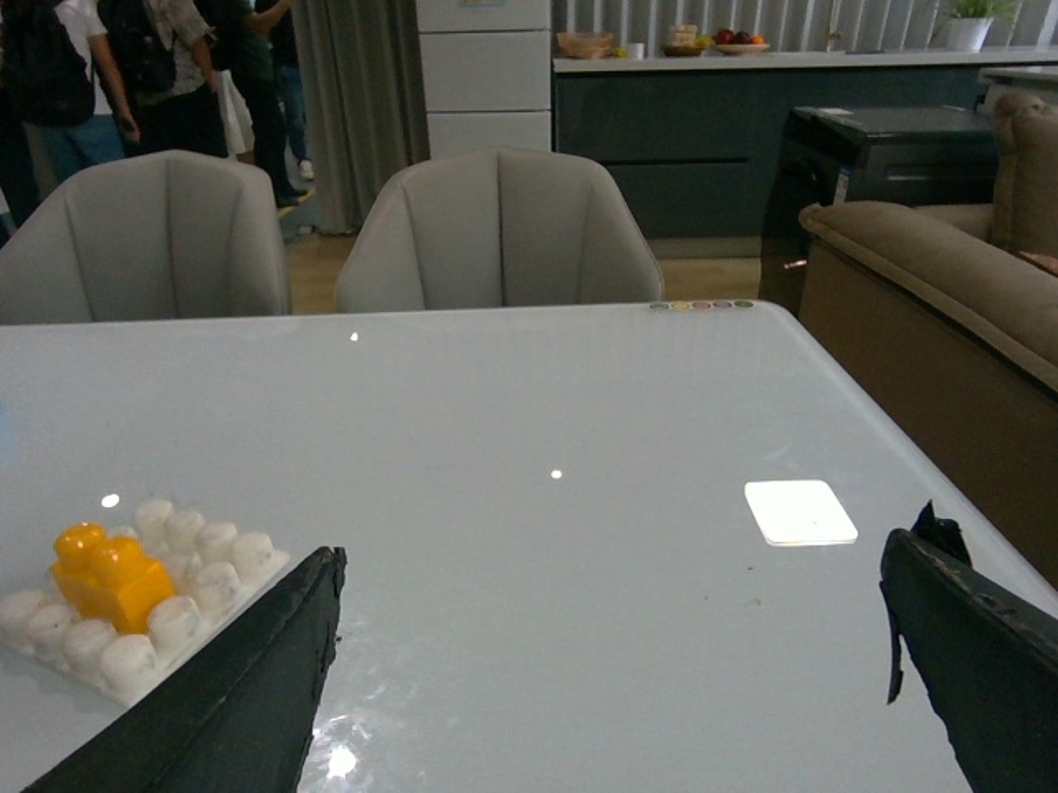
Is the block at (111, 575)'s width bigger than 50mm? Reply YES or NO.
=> YES
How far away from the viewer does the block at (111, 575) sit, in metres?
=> 0.381m
